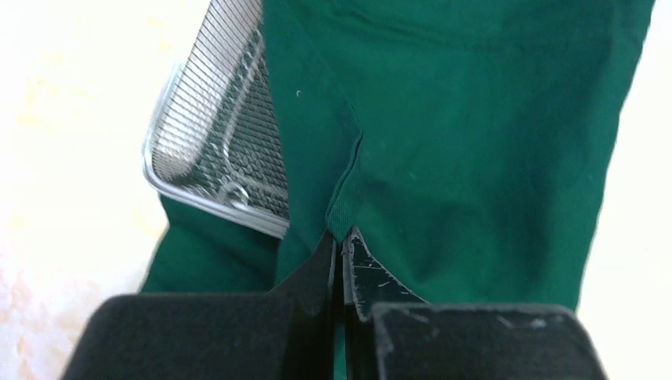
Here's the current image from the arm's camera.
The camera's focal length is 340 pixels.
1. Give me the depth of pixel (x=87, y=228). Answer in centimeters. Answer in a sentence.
From where the picture was taken, pixel (x=87, y=228) is about 28.6 centimeters away.
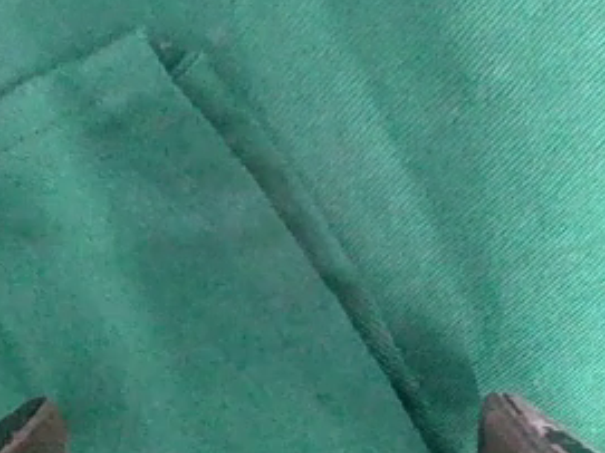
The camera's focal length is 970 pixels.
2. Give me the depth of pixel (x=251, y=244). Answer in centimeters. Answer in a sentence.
From where the picture was taken, pixel (x=251, y=244) is about 14.3 centimeters away.
